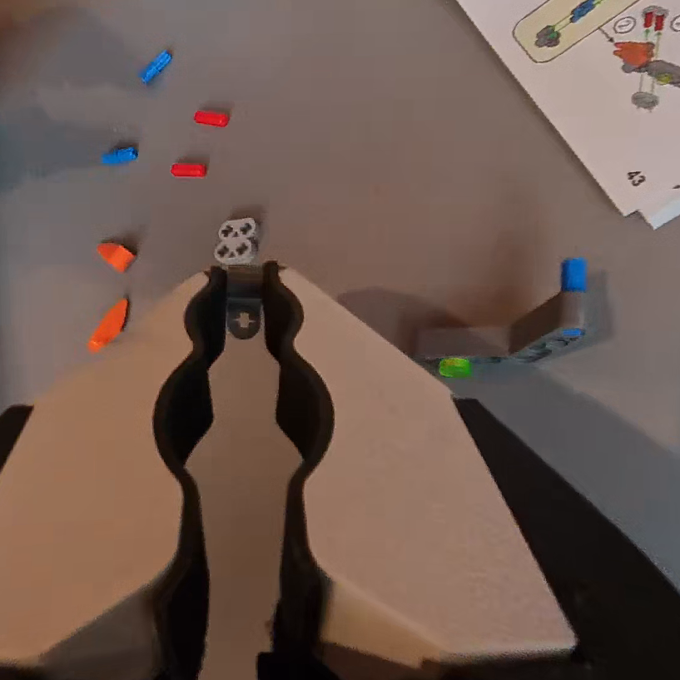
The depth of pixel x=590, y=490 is 15.8 cm.
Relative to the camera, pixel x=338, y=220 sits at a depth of 21.3 cm.
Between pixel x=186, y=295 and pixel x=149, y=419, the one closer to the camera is pixel x=149, y=419.
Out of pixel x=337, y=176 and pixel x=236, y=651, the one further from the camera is pixel x=337, y=176.
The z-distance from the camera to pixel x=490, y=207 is 19.0 cm.
